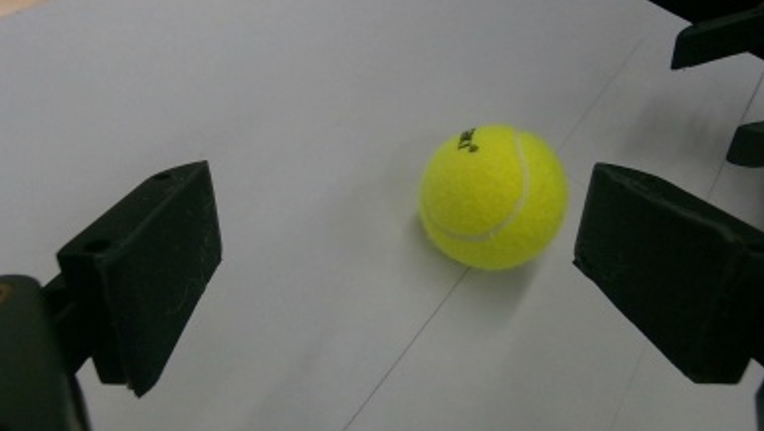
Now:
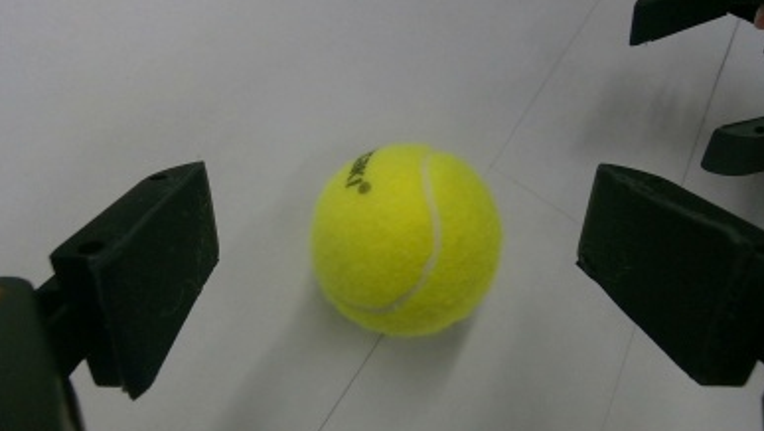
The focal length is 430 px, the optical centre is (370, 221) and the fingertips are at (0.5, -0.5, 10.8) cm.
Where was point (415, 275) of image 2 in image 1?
[509, 210]
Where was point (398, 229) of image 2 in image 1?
[499, 175]
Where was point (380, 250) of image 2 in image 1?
[485, 190]
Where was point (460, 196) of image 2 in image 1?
[543, 160]
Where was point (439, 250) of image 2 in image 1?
[527, 193]
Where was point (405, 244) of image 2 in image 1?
[504, 186]
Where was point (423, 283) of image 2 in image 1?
[514, 217]
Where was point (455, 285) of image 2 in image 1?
[536, 221]
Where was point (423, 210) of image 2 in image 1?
[518, 164]
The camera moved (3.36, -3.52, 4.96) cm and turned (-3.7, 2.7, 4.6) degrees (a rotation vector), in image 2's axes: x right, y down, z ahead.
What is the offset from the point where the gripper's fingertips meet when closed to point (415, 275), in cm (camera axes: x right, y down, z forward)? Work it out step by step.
Match in image 1: (509, 210)
Lens distortion: small
Corrected for the turn = (509, 210) rotated by (3.7, -2.7, -4.6) degrees = (485, 172)
Shift in y = 172 - 275 = -103 px
Pixels from centre = 172 - 221 = -49 px
Depth = (focal length × move down - pixels from centre × move ahead) / shift = (430 × (-3.52) - (-49) × 4.96) / (-103) = (-1513.6 - (-243.04)) / (-103) = -1270.56 / (-103) = 12.3 cm
Right of the camera = (x - centre x) × depth / focal length = (415 - 370) × 12.3 / 430 = 1.3 cm
Down from the camera = (y - centre y) × depth / focal length = (275 - 221) × 12.3 / 430 = 1.5 cm
From the fingertips = (right, down, depth) - fingertips = (1.3, 1.5, 12.3) - (0.5, -0.5, 10.8) = (0.8, 2.0, 1.5) cm
If I closed now, would that point be between the fingertips? no
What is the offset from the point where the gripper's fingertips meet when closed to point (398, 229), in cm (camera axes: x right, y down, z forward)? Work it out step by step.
Match in image 1: (499, 175)
Lens distortion: small
Corrected for the turn = (499, 175) rotated by (3.7, -2.7, -4.6) degrees = (473, 138)
Shift in y = 138 - 229 = -91 px
Pixels from centre = 138 - 221 = -83 px
Depth = (focal length × move down - pixels from centre × move ahead) / shift = (430 × (-3.52) - (-83) × 4.96) / (-91) = (-1513.6 - (-411.68)) / (-91) = -1101.92 / (-91) = 12.1 cm
Right of the camera = (x - centre x) × depth / focal length = (398 - 370) × 12.1 / 430 = 0.8 cm
Down from the camera = (y - centre y) × depth / focal length = (229 - 221) × 12.1 / 430 = 0.2 cm
From the fingertips = (right, down, depth) - fingertips = (0.8, 0.2, 12.1) - (0.5, -0.5, 10.8) = (0.3, 0.7, 1.3) cm
If I closed now, would that point be between the fingertips? maybe
